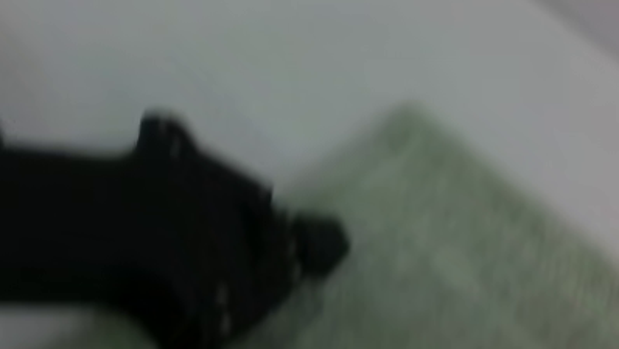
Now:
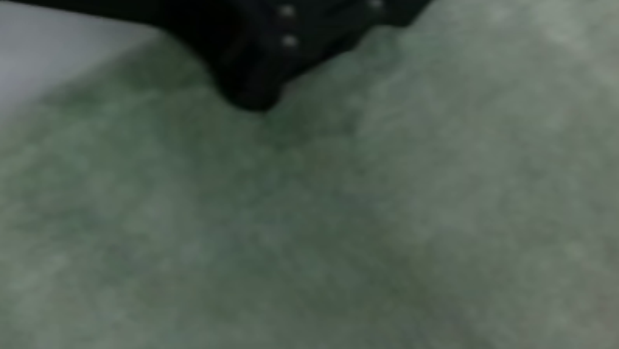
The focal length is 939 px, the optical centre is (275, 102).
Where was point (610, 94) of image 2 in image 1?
[503, 332]
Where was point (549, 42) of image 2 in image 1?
[448, 287]
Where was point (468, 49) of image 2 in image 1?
[381, 296]
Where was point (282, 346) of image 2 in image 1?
out of view
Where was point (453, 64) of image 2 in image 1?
[368, 312]
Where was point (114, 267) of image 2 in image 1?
out of view
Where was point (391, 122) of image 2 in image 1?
out of view
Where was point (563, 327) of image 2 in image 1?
out of view
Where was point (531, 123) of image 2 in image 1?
out of view
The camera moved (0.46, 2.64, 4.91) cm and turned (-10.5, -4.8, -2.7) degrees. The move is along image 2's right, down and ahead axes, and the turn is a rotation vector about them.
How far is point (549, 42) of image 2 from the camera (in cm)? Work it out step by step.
In image 1: (448, 287)
Lens distortion: small
Corrected for the turn = (448, 287) rotated by (10.5, 4.8, 2.7) degrees = (522, 124)
Shift in y = 124 - 42 = 82 px
Pixels from centre = 124 - 102 = 22 px
Depth = (focal length * move down - pixels from centre * move ahead) / shift = (939 * 2.64 - 22 * 4.91) / 82 = (2478.96 - 108.02) / 82 = 2370.94 / 82 = 28.9 cm
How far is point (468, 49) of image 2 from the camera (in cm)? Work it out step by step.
In image 1: (381, 296)
Lens distortion: small
Corrected for the turn = (381, 296) rotated by (10.5, 4.8, 2.7) degrees = (453, 129)
Shift in y = 129 - 49 = 80 px
Pixels from centre = 129 - 102 = 27 px
Depth = (focal length * move down - pixels from centre * move ahead) / shift = (939 * 2.64 - 27 * 4.91) / 80 = (2478.96 - 132.57) / 80 = 2346.39 / 80 = 29.3 cm
